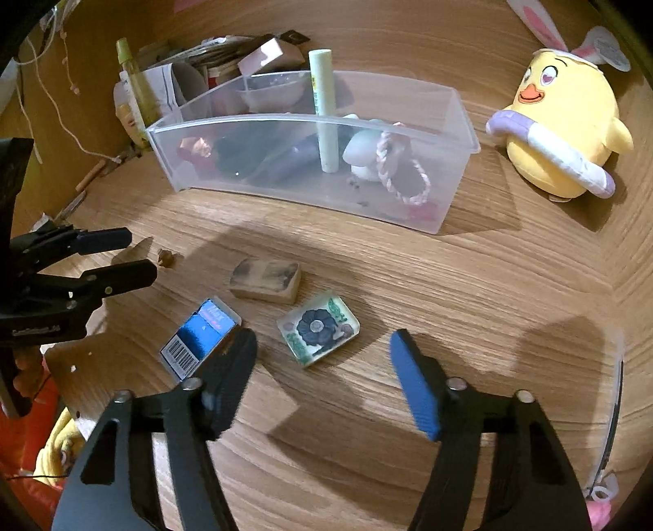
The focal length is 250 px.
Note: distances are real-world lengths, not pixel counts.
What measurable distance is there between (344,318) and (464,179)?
18.9cm

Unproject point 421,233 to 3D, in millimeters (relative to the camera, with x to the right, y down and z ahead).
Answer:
(70, -26, 166)

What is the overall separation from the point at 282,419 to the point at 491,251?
0.567ft

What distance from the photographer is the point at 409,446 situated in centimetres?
9.1

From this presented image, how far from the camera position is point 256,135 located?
0.146 metres

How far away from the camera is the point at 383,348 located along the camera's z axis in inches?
4.84

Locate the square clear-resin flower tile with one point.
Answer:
[318,328]

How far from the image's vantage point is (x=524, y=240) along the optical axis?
0.514 ft

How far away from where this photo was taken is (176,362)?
0.116 meters

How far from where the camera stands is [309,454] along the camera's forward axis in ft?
0.308

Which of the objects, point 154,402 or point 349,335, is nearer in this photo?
point 154,402

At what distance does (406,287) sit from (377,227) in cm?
5.1

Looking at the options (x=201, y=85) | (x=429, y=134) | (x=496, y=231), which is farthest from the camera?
(x=201, y=85)

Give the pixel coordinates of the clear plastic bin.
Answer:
(449, 196)

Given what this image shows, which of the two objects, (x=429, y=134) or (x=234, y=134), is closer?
(x=429, y=134)

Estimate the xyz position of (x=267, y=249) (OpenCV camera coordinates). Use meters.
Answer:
(-0.036, -0.014, 0.168)

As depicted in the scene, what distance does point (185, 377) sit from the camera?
111 millimetres

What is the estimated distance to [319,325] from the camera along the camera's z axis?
12.0 cm

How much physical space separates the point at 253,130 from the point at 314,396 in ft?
0.529
